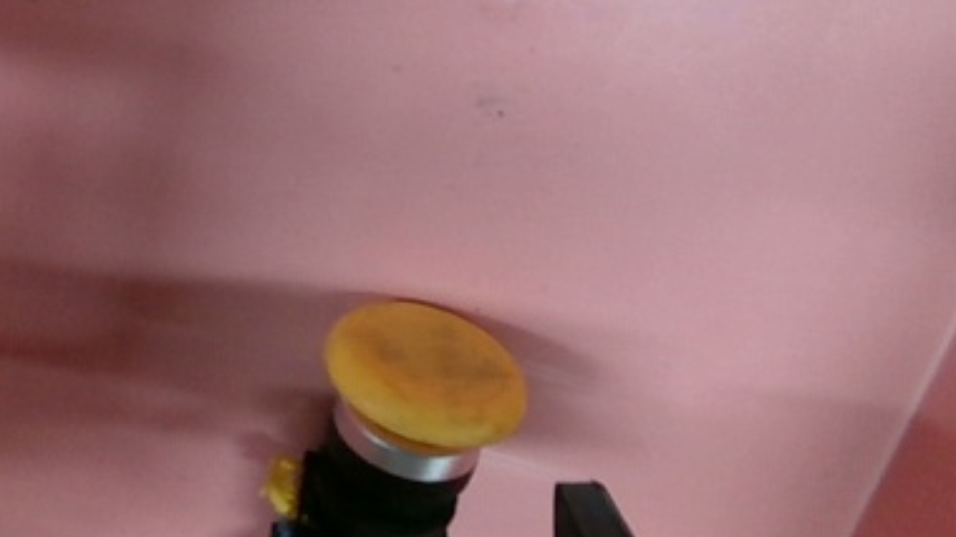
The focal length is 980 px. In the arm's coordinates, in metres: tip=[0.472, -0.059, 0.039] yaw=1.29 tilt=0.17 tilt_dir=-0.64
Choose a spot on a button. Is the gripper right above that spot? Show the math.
Button: pixel (389, 528)
Spot straight below the gripper: (292, 387)
Gap right in the image ≈ 0.020 m
Gap up in the image ≈ -0.013 m
Image right, in the arm's axes = (cos(yaw), sin(yaw)) = (cos(1.29), sin(1.29)) = (0.277, 0.961)
Image up, in the arm's axes = (-sin(yaw), cos(yaw)) = (-0.961, 0.277)
Move = gap right × image right + gap up × image up = 0.020 × (0.277, 0.961) + (-0.013) × (-0.961, 0.277) = (0.018, 0.016) m
Goal = tip + move = (0.472, -0.059) + (0.018, 0.016) = (0.490, -0.043) m
Distance to move = √(0.018² + 0.016²) = 0.024 m
Lined up (within 0.02 m)? 0.024 ≥ 0.02, so no
